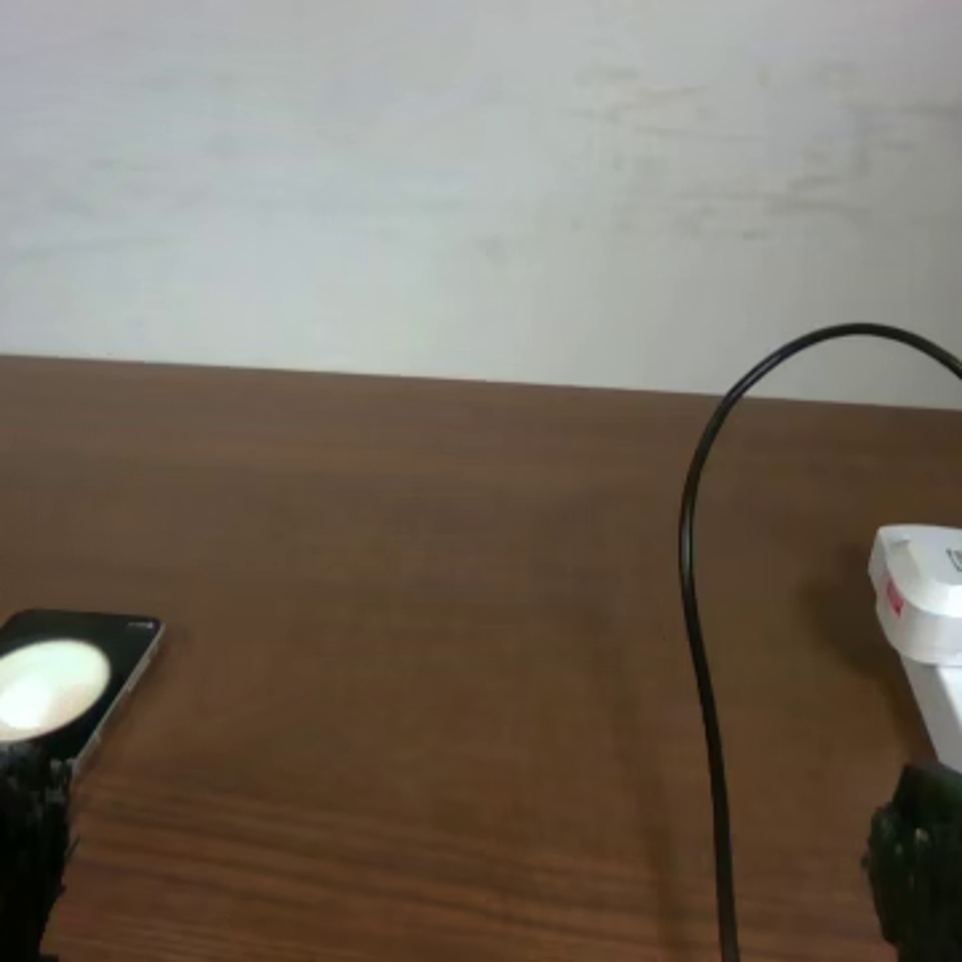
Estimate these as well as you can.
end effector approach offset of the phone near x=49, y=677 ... 21 cm
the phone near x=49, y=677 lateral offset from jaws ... left: 18 cm
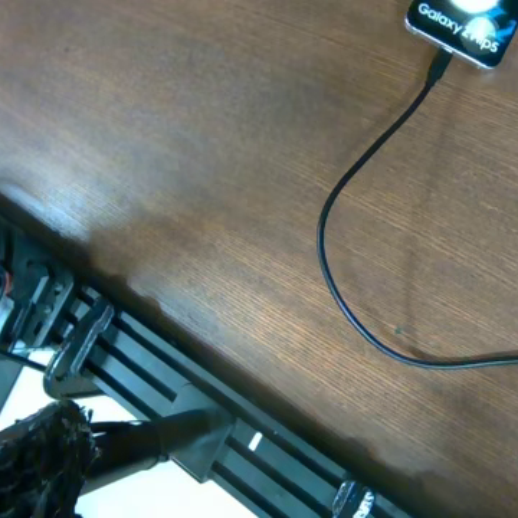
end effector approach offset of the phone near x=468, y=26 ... 29 cm
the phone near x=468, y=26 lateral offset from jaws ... right: 11 cm
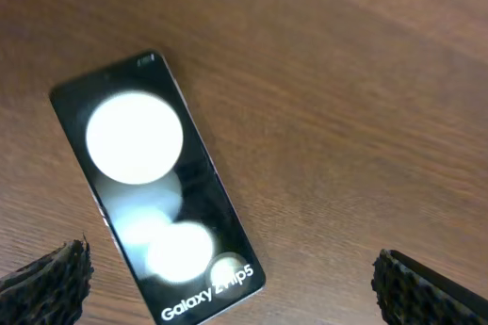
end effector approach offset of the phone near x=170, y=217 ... 8 cm
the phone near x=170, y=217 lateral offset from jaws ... left: 4 cm
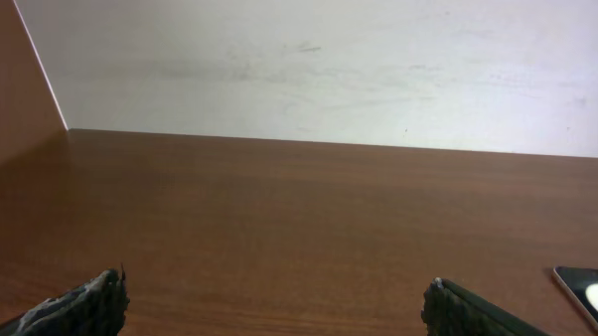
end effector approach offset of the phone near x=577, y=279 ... 17 cm
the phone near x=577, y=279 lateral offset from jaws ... right: 30 cm
